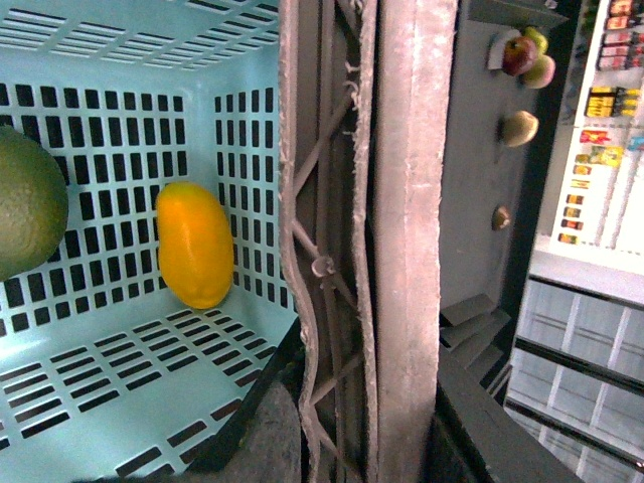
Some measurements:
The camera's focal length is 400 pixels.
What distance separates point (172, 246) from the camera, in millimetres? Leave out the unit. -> 303
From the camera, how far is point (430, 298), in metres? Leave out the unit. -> 0.072
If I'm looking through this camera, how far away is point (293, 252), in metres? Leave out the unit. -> 0.074
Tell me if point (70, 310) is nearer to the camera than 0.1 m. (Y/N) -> N.
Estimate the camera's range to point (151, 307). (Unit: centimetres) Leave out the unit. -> 33.8
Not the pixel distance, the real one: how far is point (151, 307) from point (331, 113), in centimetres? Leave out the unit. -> 31.3
